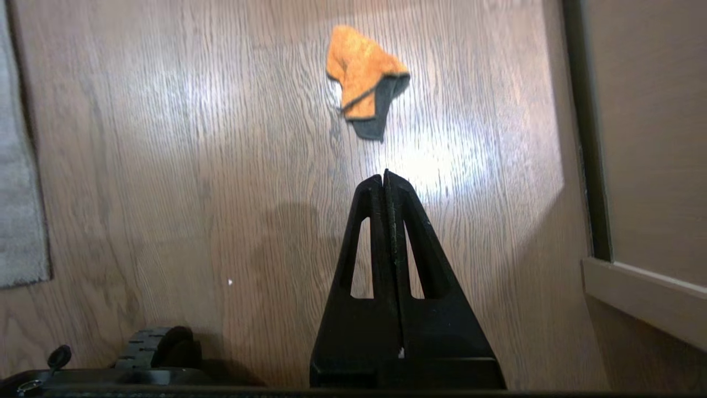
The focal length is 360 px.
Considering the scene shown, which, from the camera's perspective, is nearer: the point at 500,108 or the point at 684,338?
the point at 684,338

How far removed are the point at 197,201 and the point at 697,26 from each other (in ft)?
2.253

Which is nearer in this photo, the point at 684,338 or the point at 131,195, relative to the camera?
the point at 684,338

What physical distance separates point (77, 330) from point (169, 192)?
11.60 inches

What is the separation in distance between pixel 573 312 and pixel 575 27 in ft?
1.502

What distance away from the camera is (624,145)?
0.478m

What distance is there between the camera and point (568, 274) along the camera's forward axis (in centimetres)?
58.5

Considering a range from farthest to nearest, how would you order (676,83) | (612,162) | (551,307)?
(551,307) > (612,162) > (676,83)

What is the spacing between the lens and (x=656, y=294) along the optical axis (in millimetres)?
428

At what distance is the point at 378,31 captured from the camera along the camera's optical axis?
59.1 centimetres

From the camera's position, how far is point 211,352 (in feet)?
1.983

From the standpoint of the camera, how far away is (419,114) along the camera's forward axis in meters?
0.590

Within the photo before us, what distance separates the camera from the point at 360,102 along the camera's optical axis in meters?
0.560

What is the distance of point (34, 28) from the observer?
2.013 ft

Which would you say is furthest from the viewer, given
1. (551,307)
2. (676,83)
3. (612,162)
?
(551,307)

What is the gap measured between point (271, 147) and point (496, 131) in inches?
14.78

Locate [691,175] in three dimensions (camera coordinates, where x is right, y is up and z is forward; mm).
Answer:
(380, 21, 386)

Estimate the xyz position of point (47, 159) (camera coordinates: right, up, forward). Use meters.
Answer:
(-0.522, 0.061, 0.615)

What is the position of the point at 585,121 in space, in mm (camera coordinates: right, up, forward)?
(372, 116, 552)

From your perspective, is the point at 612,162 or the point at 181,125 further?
the point at 181,125

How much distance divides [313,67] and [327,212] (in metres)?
0.242

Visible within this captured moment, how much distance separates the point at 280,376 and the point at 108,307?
0.320 meters

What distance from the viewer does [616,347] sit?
1.900 ft
